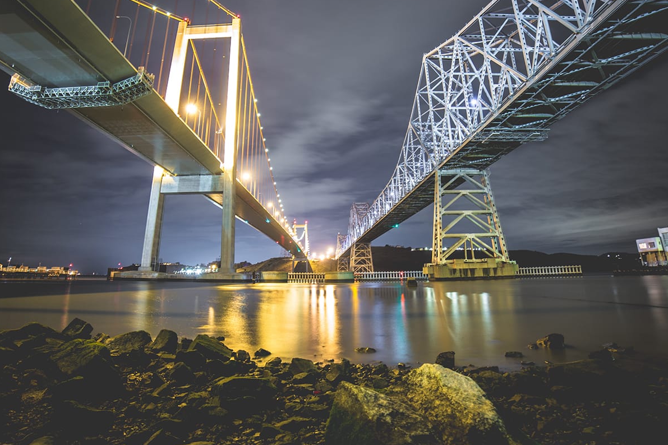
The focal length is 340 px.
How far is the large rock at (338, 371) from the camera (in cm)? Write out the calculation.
Endpoints: (326, 372), (351, 372)
Real size ≈ 20.0 cm
Apparent size = 351 − 326 = 25 px
Depth = focal length × real size ÷ apparent size = 340 × 20.0 ÷ 25 = 272.0 cm
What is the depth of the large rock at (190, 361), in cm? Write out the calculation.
Endpoints: (177, 352), (203, 368)
Real size ≈ 26.7 cm
Apparent size = √((203 − 177)² + (368 − 352)²) = 31 px
Depth = focal length × real size ÷ apparent size = 340 × 26.7 ÷ 31 = 292.8 cm
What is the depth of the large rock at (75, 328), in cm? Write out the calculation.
Endpoints: (62, 330), (93, 330)
Real size ≈ 40.0 cm
Apparent size = 93 − 62 = 31 px
Depth = focal length × real size ÷ apparent size = 340 × 40.0 ÷ 31 = 438.7 cm
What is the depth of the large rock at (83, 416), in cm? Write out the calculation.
Endpoints: (52, 412), (111, 427)
Real size ≈ 32.9 cm
Apparent size = √((111 − 52)² + (427 − 412)²) = 61 px
Depth = focal length × real size ÷ apparent size = 340 × 32.9 ÷ 61 = 183.4 cm
